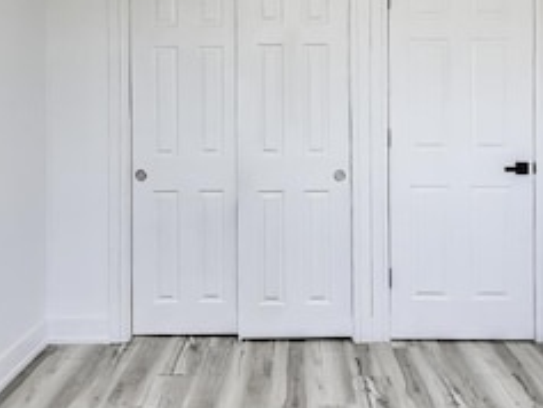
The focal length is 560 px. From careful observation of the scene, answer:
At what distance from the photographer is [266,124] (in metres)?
3.03

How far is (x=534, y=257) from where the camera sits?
3.02m

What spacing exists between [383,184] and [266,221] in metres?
0.66

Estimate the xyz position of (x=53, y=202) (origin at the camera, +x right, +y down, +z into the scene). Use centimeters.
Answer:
(-113, -4, 314)

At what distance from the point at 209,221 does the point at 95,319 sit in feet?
2.57

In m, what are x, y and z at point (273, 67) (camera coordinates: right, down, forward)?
(0.02, -0.75, 2.97)

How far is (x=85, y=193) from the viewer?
3.13 metres

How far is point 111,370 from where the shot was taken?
2949 mm

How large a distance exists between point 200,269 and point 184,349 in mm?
407

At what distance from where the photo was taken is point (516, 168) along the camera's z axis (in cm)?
293

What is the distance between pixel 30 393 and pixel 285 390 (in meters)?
1.13

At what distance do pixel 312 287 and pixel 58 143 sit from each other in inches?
61.6

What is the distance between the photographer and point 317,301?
3.17 metres

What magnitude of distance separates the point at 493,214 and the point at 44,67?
2.53m

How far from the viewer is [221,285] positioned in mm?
3218

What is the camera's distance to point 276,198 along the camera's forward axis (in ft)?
10.2

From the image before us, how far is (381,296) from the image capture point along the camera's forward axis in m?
3.11

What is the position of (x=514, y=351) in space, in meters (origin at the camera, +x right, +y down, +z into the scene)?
(1.27, 0.74, 2.98)
